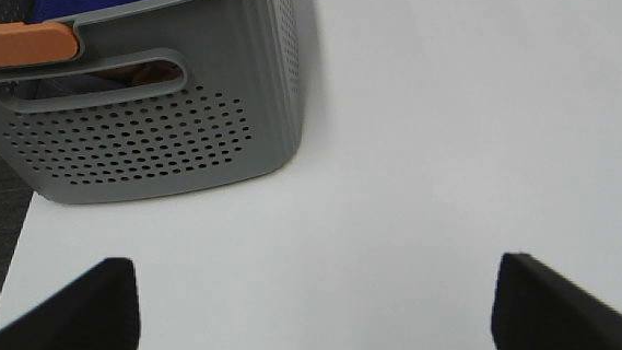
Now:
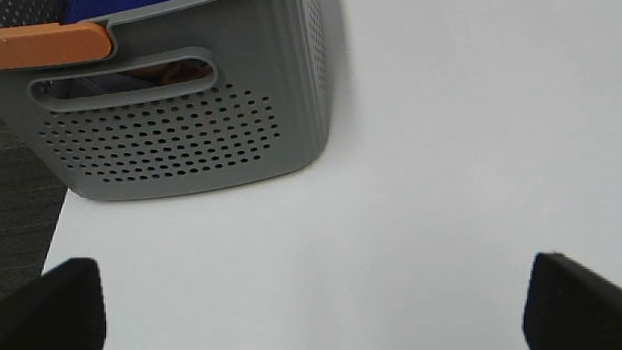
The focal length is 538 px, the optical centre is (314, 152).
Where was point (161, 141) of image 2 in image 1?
[130, 143]
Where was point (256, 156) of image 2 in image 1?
[227, 159]
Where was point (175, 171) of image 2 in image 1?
[144, 173]
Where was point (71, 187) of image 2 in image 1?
[37, 190]
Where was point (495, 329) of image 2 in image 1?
[463, 330]
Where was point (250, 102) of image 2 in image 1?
[221, 104]
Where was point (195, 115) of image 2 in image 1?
[164, 117]
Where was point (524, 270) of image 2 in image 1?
[492, 272]
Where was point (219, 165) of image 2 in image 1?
[189, 168]
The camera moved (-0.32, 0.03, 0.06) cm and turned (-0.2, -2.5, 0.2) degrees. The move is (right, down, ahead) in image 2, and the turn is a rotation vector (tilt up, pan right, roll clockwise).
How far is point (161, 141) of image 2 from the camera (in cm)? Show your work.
Match in image 1: (130, 143)
Lens distortion: small
Corrected for the turn = (130, 143) rotated by (0.2, 2.5, -0.2) degrees = (156, 142)
Parallax in x = 156 - 161 = -5 px, too small to triangulate
Depth ≈ 40.1 cm
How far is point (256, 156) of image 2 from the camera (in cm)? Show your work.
Match in image 1: (227, 159)
Lens distortion: small
Corrected for the turn = (227, 159) rotated by (0.2, 2.5, -0.2) degrees = (251, 157)
Parallax in x = 251 - 256 = -5 px, too small to triangulate
Depth ≈ 43.3 cm
